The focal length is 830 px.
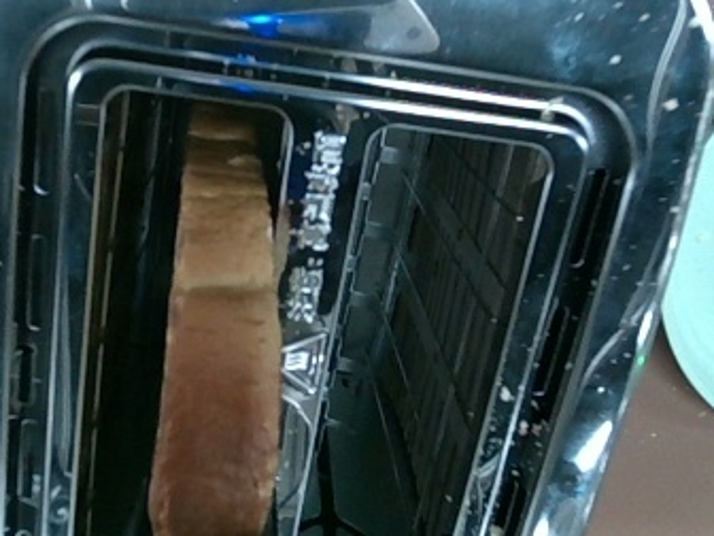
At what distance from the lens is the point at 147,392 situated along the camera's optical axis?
0.200 meters

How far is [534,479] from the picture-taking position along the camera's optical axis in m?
0.193

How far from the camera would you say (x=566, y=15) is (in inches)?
6.02

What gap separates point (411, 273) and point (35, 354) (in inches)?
5.68

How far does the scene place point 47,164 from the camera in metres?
0.155

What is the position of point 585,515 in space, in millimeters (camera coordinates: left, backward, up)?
(-52, -201, -57)

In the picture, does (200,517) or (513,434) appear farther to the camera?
(513,434)

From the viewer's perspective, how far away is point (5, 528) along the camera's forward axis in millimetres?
186

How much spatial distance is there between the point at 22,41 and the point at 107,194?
1.37 inches

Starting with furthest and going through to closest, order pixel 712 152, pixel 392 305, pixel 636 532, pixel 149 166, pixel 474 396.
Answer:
pixel 636 532
pixel 712 152
pixel 392 305
pixel 474 396
pixel 149 166

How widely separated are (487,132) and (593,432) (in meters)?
0.073

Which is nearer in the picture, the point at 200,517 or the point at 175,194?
the point at 200,517

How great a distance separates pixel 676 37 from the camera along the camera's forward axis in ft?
0.516

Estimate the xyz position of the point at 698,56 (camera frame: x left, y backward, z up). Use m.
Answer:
(-0.063, -0.159, 0.040)

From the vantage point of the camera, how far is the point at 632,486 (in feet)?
1.404

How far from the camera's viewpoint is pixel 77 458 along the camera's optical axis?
0.185m

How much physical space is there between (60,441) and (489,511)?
99 millimetres

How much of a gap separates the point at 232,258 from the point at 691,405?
32.6 centimetres

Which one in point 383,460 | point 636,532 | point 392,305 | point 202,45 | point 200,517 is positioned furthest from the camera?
point 636,532

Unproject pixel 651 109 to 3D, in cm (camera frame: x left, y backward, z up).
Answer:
(-5.5, -16.2, 3.0)

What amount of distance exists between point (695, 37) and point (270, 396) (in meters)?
0.103

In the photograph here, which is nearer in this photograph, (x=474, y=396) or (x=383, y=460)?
(x=474, y=396)

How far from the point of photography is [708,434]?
16.56 inches
